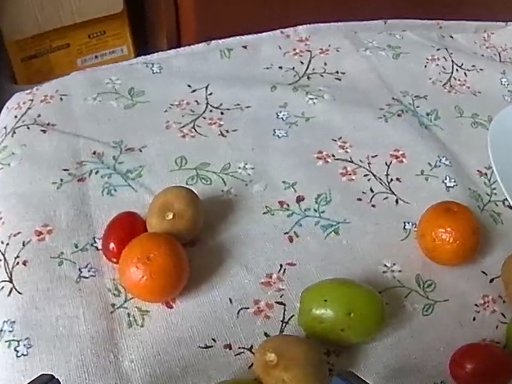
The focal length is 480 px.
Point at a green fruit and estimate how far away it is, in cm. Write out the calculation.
Pixel: (339, 312)
Edges: (338, 344), (345, 278)
Span in pixels = √((345 - 338)² + (344 - 278)²) = 66 px
True span ≈ 2.6 cm
Depth = focal length · true span / span in pixels = 480 · 2.6 / 66 = 18.9 cm
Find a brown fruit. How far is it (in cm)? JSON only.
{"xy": [289, 366], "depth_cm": 16.4}
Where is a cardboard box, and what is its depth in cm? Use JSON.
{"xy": [60, 13], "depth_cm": 39.7}
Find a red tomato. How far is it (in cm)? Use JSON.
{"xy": [482, 366], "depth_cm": 16.8}
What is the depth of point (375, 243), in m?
0.227
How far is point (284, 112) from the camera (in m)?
0.292
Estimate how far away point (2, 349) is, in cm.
19.8
